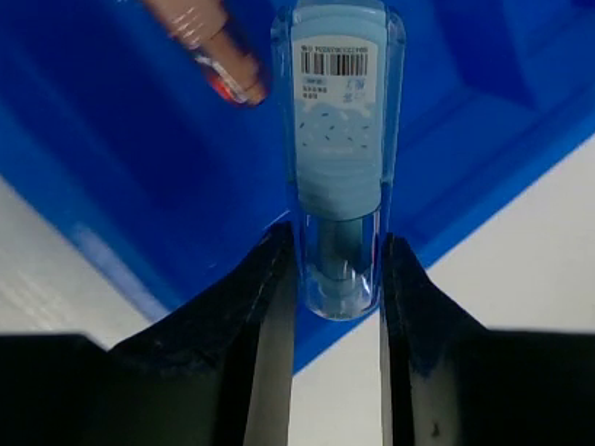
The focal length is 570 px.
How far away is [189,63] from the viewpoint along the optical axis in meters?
0.236

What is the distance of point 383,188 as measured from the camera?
5.20 inches

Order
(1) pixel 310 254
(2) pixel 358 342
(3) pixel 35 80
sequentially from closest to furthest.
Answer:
(1) pixel 310 254 → (3) pixel 35 80 → (2) pixel 358 342

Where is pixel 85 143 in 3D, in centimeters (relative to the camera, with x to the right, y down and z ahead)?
(-8.2, -3.2, 23.2)

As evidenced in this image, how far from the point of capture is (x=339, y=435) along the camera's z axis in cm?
37.5

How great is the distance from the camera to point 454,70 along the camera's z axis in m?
0.284

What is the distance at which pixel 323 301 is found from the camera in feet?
0.486

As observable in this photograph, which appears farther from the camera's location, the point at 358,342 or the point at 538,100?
the point at 358,342

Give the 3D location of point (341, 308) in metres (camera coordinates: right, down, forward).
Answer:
(0.011, 0.022, 0.147)

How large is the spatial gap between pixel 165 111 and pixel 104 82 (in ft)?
0.085

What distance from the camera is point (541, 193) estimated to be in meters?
0.357

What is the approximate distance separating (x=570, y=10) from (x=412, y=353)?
290 mm

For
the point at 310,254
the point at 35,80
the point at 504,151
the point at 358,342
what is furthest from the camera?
the point at 358,342

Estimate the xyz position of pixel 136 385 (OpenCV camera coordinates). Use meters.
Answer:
(-0.012, 0.013, 0.047)

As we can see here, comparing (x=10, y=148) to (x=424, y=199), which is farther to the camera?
(x=424, y=199)

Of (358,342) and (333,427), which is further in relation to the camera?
(333,427)

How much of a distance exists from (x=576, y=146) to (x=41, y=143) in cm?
20.0

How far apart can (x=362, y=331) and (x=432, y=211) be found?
13.1cm

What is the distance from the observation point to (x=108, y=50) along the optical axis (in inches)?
8.80

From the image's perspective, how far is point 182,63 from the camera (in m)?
0.235

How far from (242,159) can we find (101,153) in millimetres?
59

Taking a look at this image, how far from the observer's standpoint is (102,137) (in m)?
0.236

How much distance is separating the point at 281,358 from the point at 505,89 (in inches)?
7.71
